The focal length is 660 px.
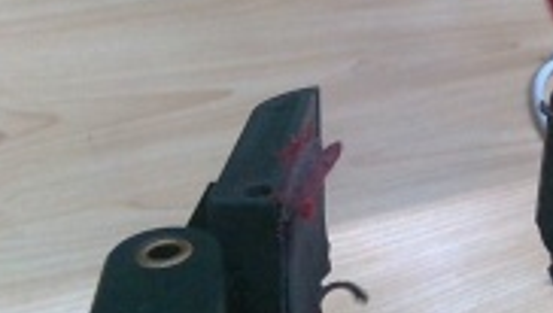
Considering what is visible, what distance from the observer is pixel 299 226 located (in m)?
0.082

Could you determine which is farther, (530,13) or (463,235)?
(530,13)

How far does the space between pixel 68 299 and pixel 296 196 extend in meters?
0.160

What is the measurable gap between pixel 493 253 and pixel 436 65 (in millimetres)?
119

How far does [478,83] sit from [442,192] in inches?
3.44

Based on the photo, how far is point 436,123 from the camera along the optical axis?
0.307 meters

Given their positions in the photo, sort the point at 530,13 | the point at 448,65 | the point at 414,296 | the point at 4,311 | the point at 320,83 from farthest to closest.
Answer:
the point at 530,13 → the point at 448,65 → the point at 320,83 → the point at 414,296 → the point at 4,311

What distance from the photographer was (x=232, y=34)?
0.330m

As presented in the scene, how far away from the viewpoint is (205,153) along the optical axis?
10.71 inches

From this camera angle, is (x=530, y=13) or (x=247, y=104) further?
(x=530, y=13)

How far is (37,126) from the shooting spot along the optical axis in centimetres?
27.0

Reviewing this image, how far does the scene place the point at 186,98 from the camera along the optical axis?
0.962 feet

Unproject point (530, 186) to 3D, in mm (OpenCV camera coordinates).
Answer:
(115, 14, 286)

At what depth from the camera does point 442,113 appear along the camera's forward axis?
31.2 cm

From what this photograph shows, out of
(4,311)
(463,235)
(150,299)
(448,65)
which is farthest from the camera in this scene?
(448,65)

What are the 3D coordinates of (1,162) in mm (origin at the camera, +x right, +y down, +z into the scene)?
(-98, 2, 255)

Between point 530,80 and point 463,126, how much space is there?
66 mm

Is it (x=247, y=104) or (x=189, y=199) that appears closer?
(x=189, y=199)

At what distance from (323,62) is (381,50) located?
3.6 cm

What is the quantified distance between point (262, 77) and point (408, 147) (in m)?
0.075

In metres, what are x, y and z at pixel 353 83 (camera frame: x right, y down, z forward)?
(0.038, -0.036, 0.319)

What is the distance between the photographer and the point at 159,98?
291 mm

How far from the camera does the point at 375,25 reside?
14.03 inches
